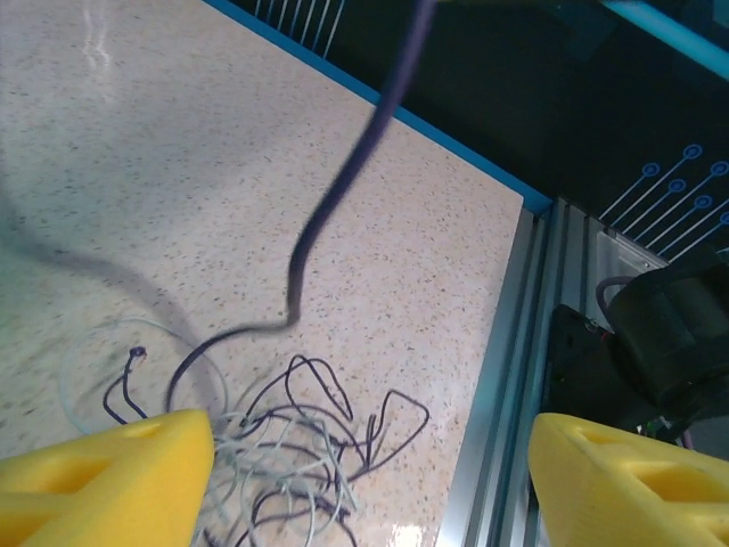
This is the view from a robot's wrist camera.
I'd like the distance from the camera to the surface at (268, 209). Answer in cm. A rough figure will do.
37 cm

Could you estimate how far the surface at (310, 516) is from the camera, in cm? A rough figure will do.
24 cm

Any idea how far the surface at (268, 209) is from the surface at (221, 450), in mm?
197 mm

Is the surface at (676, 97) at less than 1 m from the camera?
yes

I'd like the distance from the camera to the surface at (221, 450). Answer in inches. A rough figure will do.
9 in

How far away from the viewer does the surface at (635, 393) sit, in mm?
293 mm

